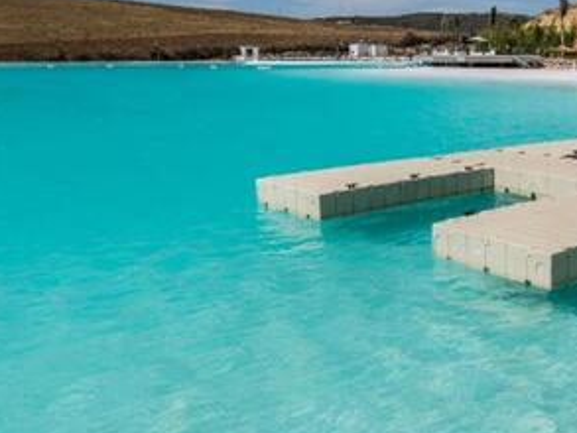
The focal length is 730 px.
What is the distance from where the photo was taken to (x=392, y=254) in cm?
1038

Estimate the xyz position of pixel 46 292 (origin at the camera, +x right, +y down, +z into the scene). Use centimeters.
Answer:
(-290, 92, 1029)

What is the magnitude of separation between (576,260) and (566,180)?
159 inches

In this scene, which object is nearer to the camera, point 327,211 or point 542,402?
point 542,402

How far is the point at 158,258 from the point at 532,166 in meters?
6.63

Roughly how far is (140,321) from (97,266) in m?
2.58

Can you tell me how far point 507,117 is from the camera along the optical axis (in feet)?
93.1

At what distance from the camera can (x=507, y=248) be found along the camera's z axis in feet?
28.3

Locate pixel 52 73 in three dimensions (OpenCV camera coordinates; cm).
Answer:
(-2188, -1411, 7768)

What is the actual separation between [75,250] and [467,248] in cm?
608

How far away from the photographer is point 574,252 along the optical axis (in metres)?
8.24

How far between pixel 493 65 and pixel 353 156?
1937 inches

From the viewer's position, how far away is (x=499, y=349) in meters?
7.07

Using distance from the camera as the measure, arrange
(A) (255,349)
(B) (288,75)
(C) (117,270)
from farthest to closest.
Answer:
(B) (288,75), (C) (117,270), (A) (255,349)

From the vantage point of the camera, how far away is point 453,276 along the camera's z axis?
9181 mm

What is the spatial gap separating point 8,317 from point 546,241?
6335 mm

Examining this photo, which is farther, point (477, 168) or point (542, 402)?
point (477, 168)

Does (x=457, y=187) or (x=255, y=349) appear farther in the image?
(x=457, y=187)

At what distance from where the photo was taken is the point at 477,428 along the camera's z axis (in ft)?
19.1

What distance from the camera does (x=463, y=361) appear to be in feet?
22.8

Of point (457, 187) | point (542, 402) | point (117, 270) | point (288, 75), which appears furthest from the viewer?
point (288, 75)

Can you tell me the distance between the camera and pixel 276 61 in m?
80.1

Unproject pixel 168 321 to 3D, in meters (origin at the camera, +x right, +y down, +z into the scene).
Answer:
(-1.23, 1.15, 8.78)
